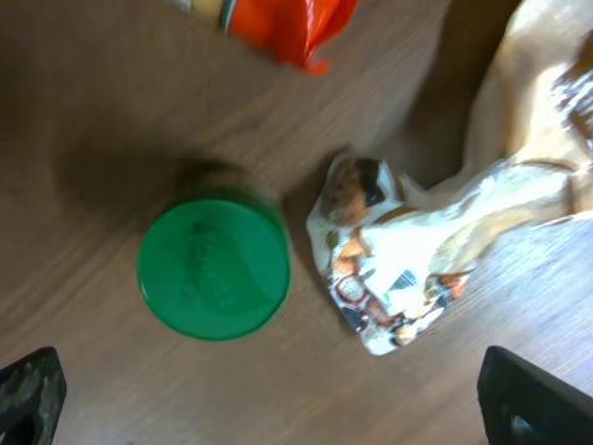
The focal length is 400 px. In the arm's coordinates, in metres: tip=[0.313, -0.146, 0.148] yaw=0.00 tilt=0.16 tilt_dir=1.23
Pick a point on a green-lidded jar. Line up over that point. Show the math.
Green-lidded jar: pixel (213, 258)
Where the gripper would land: (265, 254)
Error right in the image ≈ -0.022 m
Error up in the image ≈ -0.002 m
Image right, in the arm's axes = (cos(yaw), sin(yaw)) = (cos(0.00), sin(0.00)) = (1.000, 0.000)
Image up, in the arm's axes = (-sin(yaw), cos(yaw)) = (0.000, 1.000)
Move = error right · image right + error up · image up = -0.022 · (1.000, 0.000) + (-0.002) · (0.000, 1.000) = (-0.022, -0.002) m
New position = tip + move = (0.313, -0.146) + (-0.022, -0.002) = (0.291, -0.148) m
Length of the move = √((-0.022)² + (-0.002)²) = 0.022 m
Lined up to begin with (within 0.02 m)? 0.022 ≥ 0.02, so no
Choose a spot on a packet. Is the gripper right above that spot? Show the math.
Packet: pixel (403, 236)
Where the gripper would land: (265, 254)
Error right in the image ≈ 0.075 m
Error up in the image ≈ -0.007 m (measured in the arm's xy plane; from this camera angle, the point appears above the landing spot)
Image right, in the arm's axes = (cos(yaw), sin(yaw)) = (cos(0.00), sin(0.00)) = (1.000, 0.000)
Image up, in the arm's axes = (-sin(yaw), cos(yaw)) = (0.000, 1.000)
Move = error right · image right + error up · image up = 0.075 · (1.000, 0.000) + (-0.007) · (0.000, 1.000) = (0.075, -0.007) m
New position = tip + move = (0.313, -0.146) + (0.075, -0.007) = (0.388, -0.153) m
Length of the move = √(0.075² + (-0.007)²) = 0.075 m
Lined up (within 0.02 m)? 0.075 ≥ 0.02, so no
